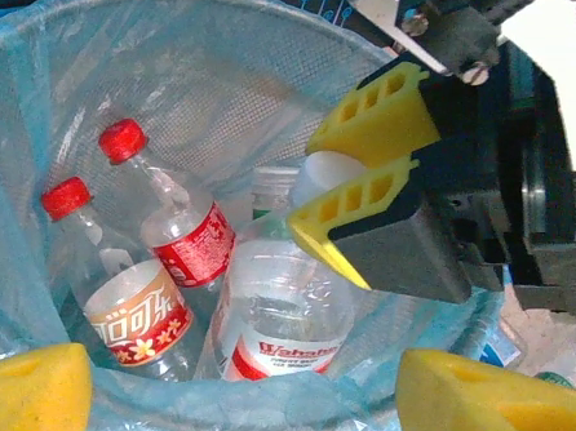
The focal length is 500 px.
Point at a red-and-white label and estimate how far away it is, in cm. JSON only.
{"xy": [150, 321], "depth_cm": 32.7}
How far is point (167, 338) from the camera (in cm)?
33.3
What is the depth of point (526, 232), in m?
0.123
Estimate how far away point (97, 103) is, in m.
0.325
